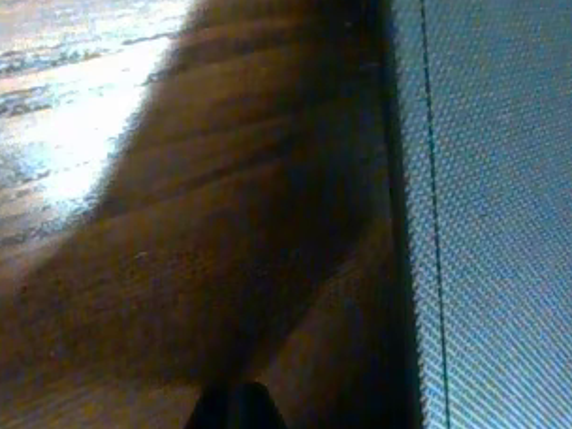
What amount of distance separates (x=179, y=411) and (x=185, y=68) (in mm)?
56

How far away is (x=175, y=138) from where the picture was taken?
65 millimetres

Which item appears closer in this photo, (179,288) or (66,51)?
(66,51)

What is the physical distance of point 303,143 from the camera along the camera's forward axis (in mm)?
81

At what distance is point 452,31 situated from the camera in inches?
2.50

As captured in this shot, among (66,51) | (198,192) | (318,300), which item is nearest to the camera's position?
(66,51)

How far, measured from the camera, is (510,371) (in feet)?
0.254

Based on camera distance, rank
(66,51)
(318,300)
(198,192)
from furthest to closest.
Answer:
(318,300), (198,192), (66,51)

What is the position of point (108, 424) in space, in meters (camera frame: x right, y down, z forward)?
(-0.025, 0.029, 0.084)

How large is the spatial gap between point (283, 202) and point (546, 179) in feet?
0.111

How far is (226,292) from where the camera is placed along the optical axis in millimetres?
86

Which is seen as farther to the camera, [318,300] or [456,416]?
[318,300]

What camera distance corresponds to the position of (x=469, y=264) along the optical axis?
6.9cm

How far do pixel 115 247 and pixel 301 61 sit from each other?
31 millimetres

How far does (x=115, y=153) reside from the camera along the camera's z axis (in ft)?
0.199

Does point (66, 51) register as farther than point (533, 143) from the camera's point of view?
No

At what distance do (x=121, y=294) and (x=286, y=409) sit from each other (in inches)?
2.29

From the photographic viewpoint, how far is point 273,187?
0.266ft

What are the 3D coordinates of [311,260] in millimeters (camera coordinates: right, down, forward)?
(4, 7, 98)

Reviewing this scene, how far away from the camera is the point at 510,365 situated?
0.253 ft

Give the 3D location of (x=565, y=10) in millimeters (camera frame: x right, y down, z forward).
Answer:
(35, -26, 79)

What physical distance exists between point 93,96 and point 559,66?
0.191 feet

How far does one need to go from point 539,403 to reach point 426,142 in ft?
0.141
